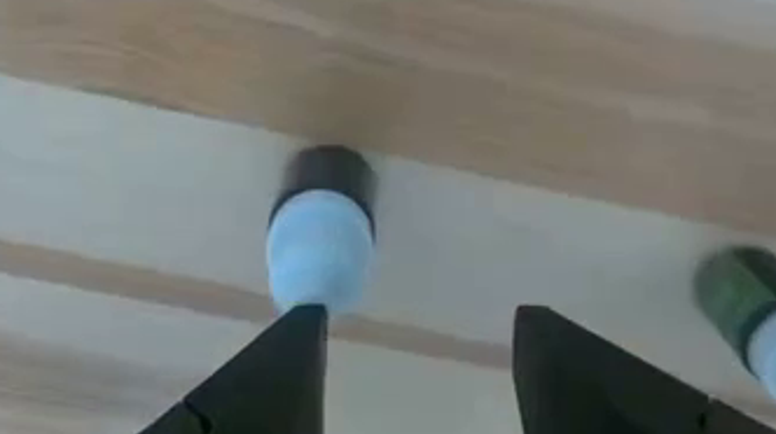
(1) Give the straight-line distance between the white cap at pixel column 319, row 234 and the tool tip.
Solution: ~2.4 centimetres.
